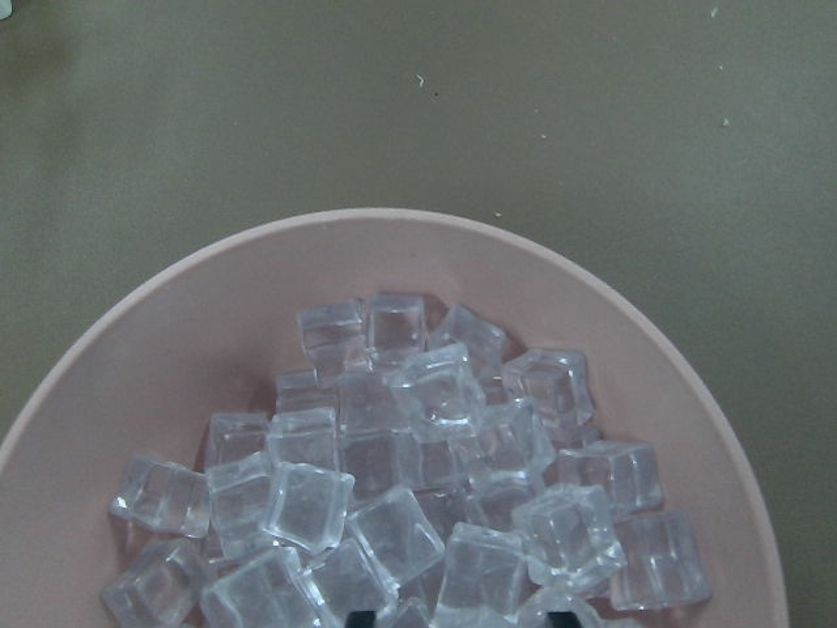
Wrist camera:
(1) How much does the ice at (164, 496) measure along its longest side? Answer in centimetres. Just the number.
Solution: 2.9
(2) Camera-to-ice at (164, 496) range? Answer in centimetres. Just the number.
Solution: 19.7
